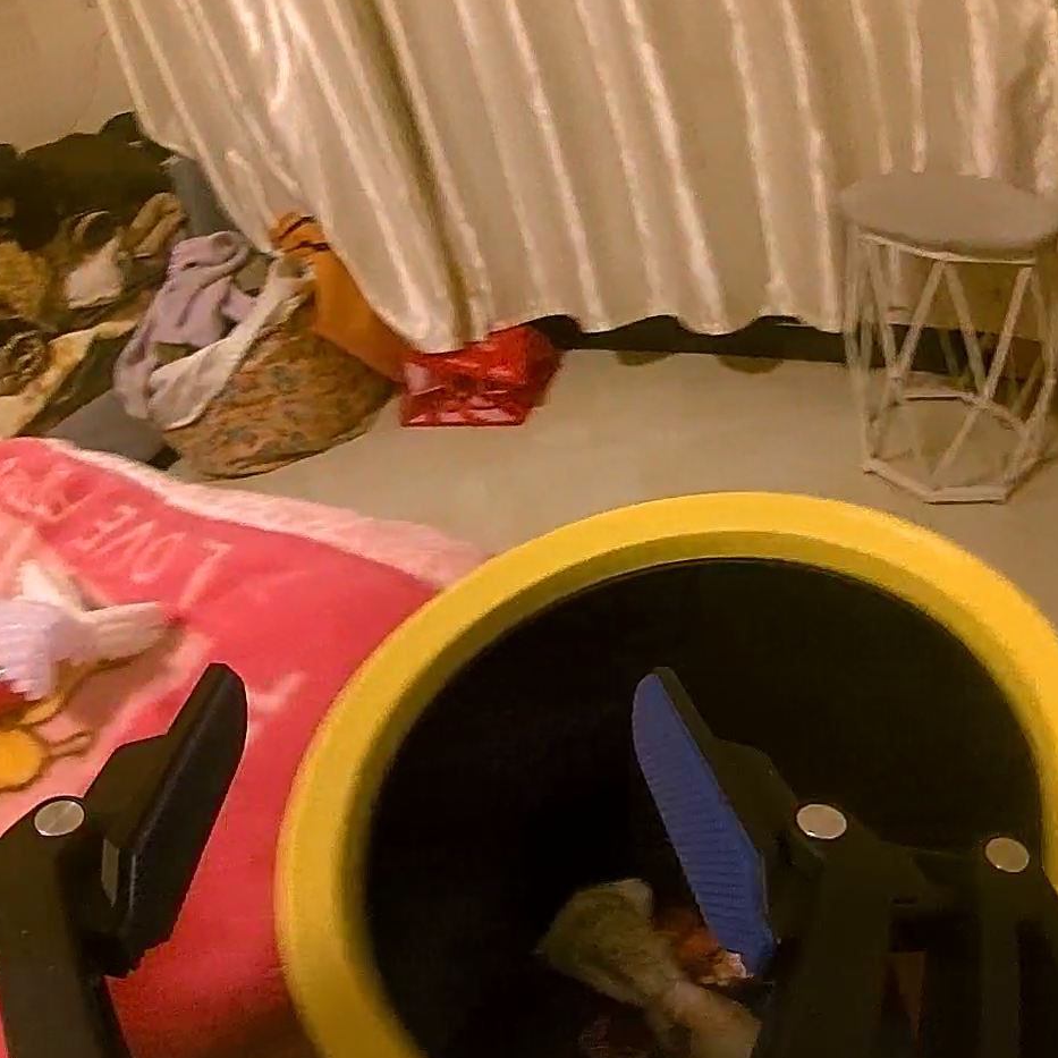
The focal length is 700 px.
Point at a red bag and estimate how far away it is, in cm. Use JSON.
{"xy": [492, 381], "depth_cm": 150.5}
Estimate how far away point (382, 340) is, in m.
1.560
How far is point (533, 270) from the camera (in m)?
1.435
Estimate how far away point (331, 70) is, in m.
1.238
